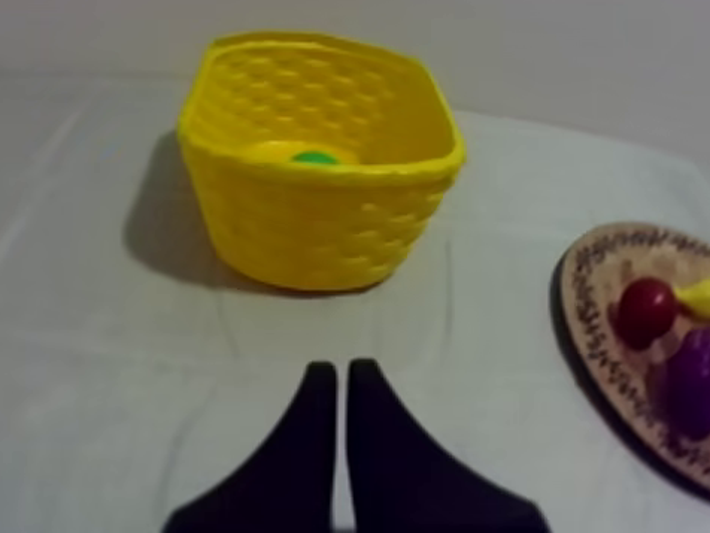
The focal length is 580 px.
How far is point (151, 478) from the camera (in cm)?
28.1
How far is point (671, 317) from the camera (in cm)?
39.8
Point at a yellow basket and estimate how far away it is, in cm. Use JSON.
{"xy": [316, 226], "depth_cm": 35.6}
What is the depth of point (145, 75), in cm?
64.8
